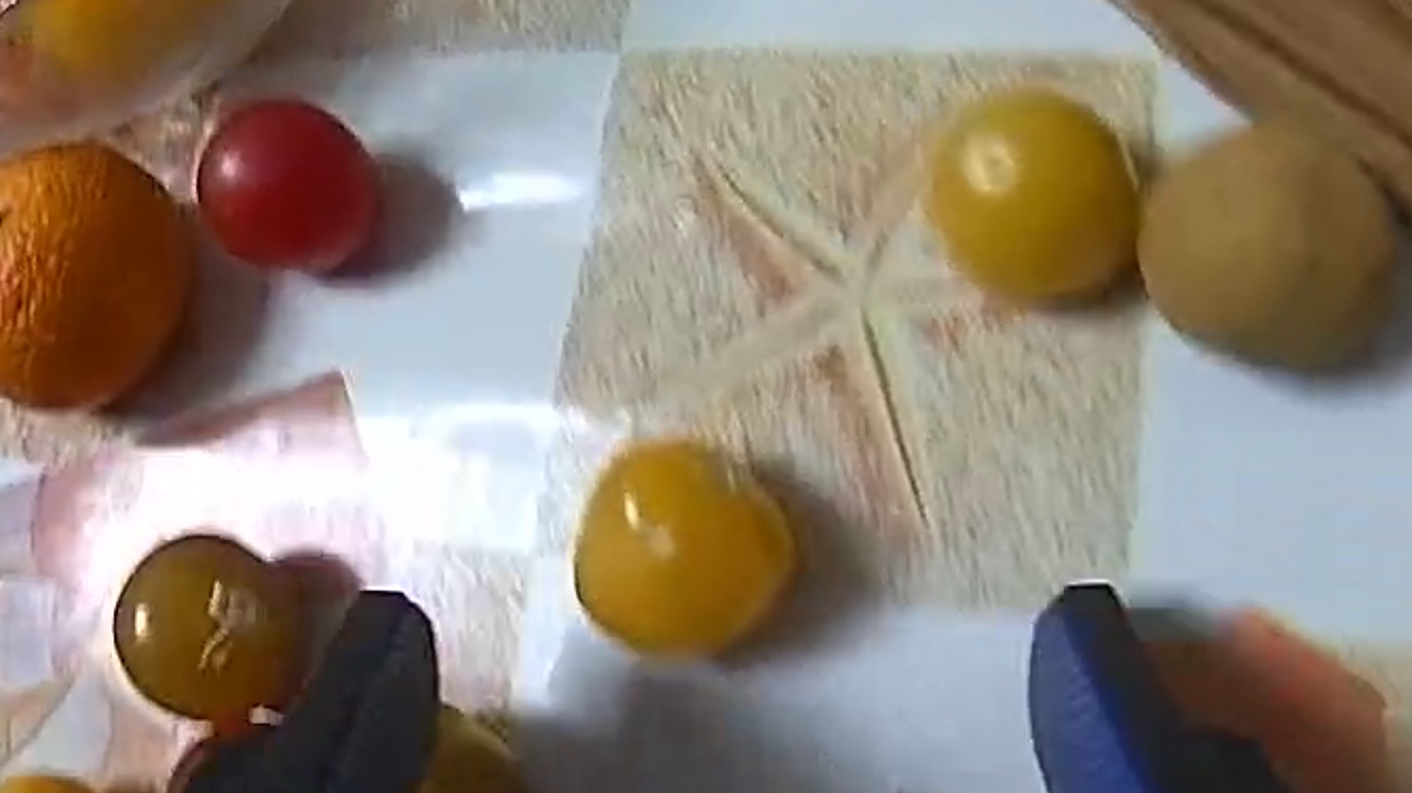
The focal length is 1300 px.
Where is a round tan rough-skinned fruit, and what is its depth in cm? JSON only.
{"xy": [1269, 237], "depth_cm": 11.1}
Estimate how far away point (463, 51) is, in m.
0.169
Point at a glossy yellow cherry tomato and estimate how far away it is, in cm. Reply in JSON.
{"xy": [1024, 180], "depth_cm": 12.3}
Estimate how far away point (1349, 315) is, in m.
0.112
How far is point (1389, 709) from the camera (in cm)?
11.3
